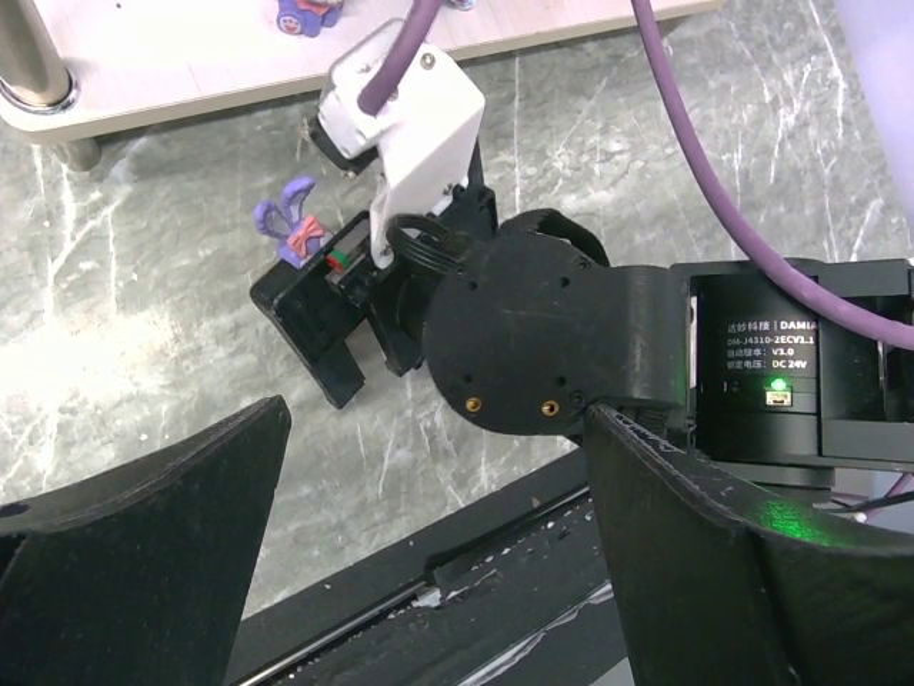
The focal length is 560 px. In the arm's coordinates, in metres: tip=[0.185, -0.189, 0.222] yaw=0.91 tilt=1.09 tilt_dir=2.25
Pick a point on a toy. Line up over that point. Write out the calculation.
Toy: at (303, 236)
Where the gripper would land: (305, 423)
Gap right in the picture ≈ -0.015 m
Gap up in the picture ≈ 0.098 m
Picture right, in the arm's axes = (cos(yaw), sin(yaw)) = (cos(0.91), sin(0.91)) = (0.614, 0.790)
Picture up, in the arm's axes = (-sin(yaw), cos(yaw)) = (-0.790, 0.614)
Move = gap right × picture right + gap up × picture up = -0.015 × (0.614, 0.790) + 0.098 × (-0.790, 0.614) = (-0.087, 0.048) m
Target = tip + move = (0.185, -0.189) + (-0.087, 0.048) = (0.098, -0.141) m
Distance to move = √((-0.087)² + 0.048²) = 0.099 m
Lined up already (within 0.02 m)? 0.099 ≥ 0.02, so no
